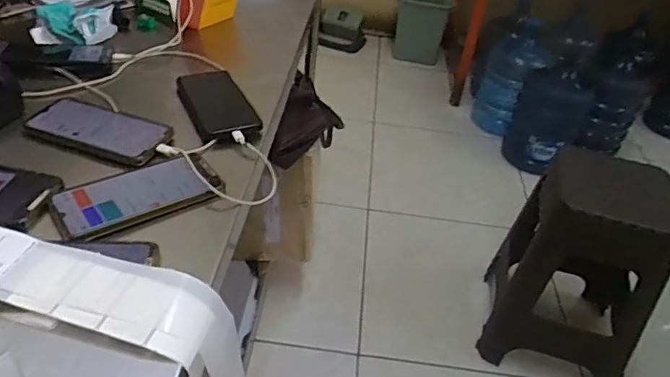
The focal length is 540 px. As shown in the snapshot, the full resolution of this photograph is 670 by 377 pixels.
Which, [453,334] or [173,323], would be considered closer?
[173,323]

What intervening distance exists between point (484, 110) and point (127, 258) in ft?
7.135

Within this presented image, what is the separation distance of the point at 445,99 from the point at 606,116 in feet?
2.931

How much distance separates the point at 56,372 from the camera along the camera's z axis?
1.375 feet

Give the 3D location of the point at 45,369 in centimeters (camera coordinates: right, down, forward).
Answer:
(-22.7, 14.2, 41.9)

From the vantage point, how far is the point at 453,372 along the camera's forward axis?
4.548ft

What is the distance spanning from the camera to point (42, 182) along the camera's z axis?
23.12 inches

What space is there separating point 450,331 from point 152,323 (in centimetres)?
119.3

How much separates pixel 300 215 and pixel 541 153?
1.206 metres

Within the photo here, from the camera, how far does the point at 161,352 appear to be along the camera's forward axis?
44.1cm

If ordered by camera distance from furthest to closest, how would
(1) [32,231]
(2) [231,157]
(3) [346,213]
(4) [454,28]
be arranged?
(4) [454,28], (3) [346,213], (2) [231,157], (1) [32,231]

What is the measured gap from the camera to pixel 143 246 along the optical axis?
20.52 inches

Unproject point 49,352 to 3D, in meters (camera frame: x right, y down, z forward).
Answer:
(-0.230, 0.132, 0.431)

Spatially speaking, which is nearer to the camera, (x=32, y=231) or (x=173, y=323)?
(x=173, y=323)

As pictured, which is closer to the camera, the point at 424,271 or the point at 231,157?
the point at 231,157

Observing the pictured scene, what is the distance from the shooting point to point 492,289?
152.9 cm

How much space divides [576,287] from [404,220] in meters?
0.548

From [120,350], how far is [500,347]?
1.198 metres

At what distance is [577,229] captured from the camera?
1186 mm

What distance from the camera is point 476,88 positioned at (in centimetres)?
248.1

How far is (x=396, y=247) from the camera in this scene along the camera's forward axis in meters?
1.697

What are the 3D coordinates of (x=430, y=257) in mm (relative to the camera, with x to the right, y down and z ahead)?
(291, 210, 1629)

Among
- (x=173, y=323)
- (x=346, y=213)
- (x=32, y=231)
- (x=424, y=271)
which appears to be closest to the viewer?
(x=173, y=323)
